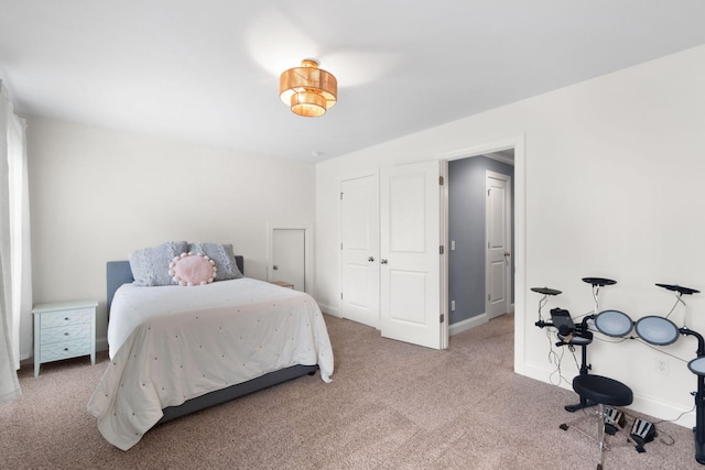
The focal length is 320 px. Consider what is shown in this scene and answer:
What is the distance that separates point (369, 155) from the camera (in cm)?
427

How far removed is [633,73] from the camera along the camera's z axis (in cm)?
222

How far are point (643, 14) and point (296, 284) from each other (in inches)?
180

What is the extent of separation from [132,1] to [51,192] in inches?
102

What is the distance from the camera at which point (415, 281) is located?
11.7ft

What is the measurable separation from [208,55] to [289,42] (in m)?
0.57

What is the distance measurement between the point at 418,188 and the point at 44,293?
396 centimetres

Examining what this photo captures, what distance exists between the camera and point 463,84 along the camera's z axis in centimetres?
249

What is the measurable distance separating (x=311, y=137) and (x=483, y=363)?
3079mm

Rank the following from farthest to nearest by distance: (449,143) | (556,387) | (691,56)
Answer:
(449,143) → (556,387) → (691,56)

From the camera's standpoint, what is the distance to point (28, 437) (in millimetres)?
1936

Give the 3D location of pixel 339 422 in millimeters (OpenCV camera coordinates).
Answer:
(-84, 1242, 2109)

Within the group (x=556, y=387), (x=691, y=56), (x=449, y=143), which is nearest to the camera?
(x=691, y=56)

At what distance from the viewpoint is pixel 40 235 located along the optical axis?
313 centimetres

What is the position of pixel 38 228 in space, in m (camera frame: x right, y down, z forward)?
(-3.08, -0.06, 3.12)

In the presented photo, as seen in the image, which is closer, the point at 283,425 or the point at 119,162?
the point at 283,425

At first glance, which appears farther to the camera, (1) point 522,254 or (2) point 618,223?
(1) point 522,254

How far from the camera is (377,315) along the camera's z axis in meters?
4.21

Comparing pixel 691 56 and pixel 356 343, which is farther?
pixel 356 343

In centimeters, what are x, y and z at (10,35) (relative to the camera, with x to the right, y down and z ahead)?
(-199, -116, 185)

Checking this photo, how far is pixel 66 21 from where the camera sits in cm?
174

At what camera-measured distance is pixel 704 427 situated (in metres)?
1.74

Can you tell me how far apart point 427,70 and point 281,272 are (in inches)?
139
